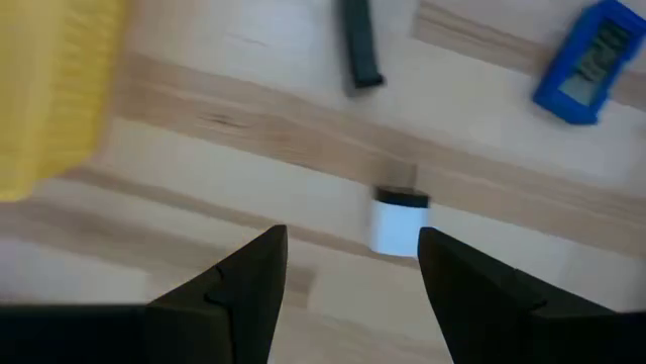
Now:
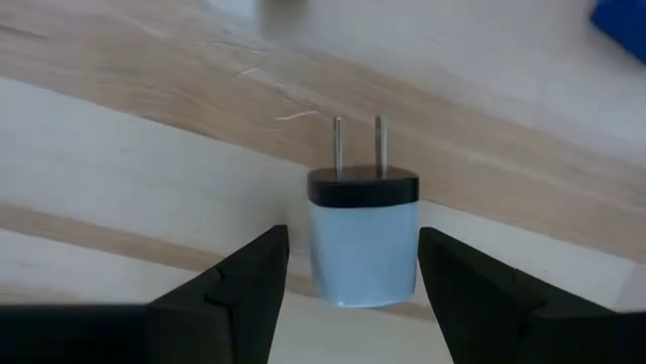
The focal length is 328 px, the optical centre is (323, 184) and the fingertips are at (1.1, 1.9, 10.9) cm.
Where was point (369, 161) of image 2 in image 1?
[407, 186]
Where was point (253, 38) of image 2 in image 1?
[345, 121]
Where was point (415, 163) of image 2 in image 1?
[432, 183]
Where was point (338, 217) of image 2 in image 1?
[392, 211]
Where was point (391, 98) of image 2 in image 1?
[419, 149]
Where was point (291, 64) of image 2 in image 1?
[365, 133]
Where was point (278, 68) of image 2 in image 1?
[358, 135]
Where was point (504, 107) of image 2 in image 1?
[484, 151]
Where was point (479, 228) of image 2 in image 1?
[470, 220]
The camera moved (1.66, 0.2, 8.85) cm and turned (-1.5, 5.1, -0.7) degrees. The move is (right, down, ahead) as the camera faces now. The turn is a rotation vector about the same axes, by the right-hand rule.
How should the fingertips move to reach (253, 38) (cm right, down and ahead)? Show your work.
Same point in image 1: (345, 121)
Lens distortion: small
With the camera's turn undone = (345, 121) rotated by (1.5, -5.1, 0.7) degrees = (317, 112)
Parallax in y = 112 - 38 = 74 px
Pixels from centre = 112 - 184 = -72 px
Depth = (focal length × move down - pixels from centre × move ahead) / parallax = (328 × 0.2 - (-72) × 8.85) / 74 = (65.6 - (-637.2)) / 74 = 702.8 / 74 = 9.5 cm
Right of the camera = (x - centre x) × depth / focal length = (253 - 323) × 9.5 / 328 = -2.0 cm
Down from the camera = (y - centre y) × depth / focal length = (38 - 184) × 9.5 / 328 = -4.2 cm
Offset = (right, down, depth) - fingertips = (-2.0, -4.2, 9.5) - (1.1, 1.9, 10.9) = (-3.1, -6.1, -1.4) cm
Would the fingertips close on that exact spot? no
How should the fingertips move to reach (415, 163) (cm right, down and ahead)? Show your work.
Same point in image 1: (432, 183)
Lens distortion: small
With the camera's turn undone = (432, 183) rotated by (1.5, -5.1, 0.7) degrees = (401, 176)
Parallax in x = 401 - 415 = -14 px
Pixels from centre = 401 - 323 = 78 px
Depth = (focal length × move right - pixels from centre × move ahead) / parallax = (328 × 1.66 - 78 × 8.85) / (-14) = (544.48 - 690.3) / (-14) = -145.82 / (-14) = 10.4 cm
Right of the camera = (x - centre x) × depth / focal length = (415 - 323) × 10.4 / 328 = 2.9 cm
Down from the camera = (y - centre y) × depth / focal length = (163 - 184) × 10.4 / 328 = -0.7 cm
Offset = (right, down, depth) - fingertips = (2.9, -0.7, 10.4) - (1.1, 1.9, 10.9) = (1.8, -2.6, -0.5) cm
Would the fingertips close on that exact spot? no
